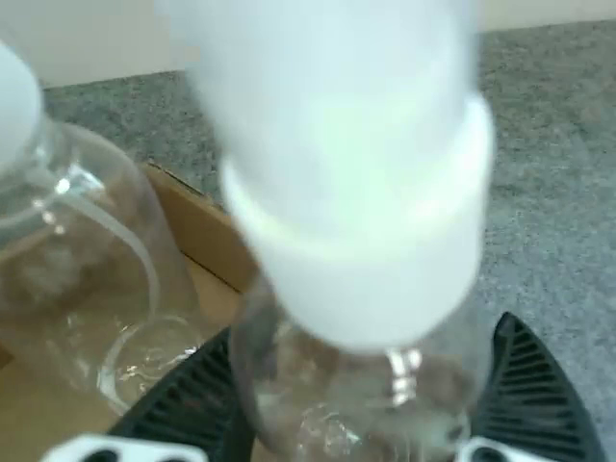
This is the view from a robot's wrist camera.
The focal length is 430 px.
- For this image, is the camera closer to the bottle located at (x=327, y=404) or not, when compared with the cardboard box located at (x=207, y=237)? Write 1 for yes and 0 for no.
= 1
